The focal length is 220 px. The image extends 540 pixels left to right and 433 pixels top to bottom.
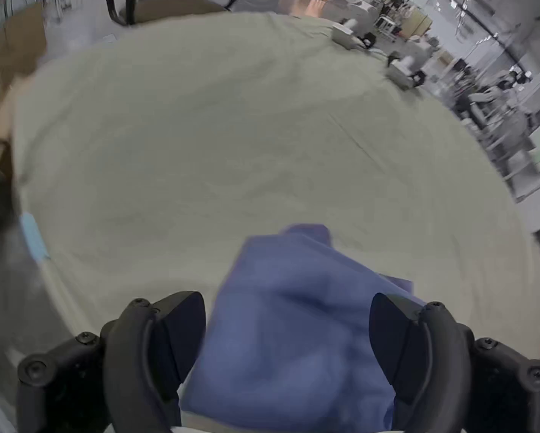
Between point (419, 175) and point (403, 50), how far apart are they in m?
0.52

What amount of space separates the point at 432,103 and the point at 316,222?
73.2 cm

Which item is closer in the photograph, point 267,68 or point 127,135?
point 127,135

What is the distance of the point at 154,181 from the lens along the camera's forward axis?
182mm

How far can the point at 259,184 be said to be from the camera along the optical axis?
8.22 inches

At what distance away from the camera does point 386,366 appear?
75mm

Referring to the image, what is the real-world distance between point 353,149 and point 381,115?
15.5 cm

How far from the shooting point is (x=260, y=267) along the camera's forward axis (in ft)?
0.56

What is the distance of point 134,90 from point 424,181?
1.519 feet

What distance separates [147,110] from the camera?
21.2 cm

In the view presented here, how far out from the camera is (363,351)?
0.16 m

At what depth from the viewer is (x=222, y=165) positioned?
207 mm

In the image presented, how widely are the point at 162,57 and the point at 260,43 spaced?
0.20 m

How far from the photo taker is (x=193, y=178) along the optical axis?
194 mm

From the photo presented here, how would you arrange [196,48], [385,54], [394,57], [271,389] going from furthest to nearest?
[385,54] → [394,57] → [196,48] → [271,389]

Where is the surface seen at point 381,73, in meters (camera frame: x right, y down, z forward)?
(0.319, -0.412, 0.475)

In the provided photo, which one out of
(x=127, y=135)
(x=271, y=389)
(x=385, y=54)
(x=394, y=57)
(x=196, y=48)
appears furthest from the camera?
(x=385, y=54)

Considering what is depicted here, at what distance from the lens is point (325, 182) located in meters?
0.23

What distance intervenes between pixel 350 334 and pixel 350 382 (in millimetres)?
47

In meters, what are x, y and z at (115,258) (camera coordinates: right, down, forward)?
(-0.125, 0.036, 0.145)

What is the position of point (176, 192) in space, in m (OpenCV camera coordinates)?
(-0.085, -0.021, 0.184)

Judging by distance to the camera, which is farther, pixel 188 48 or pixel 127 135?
pixel 188 48

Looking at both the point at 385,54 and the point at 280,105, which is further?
the point at 385,54
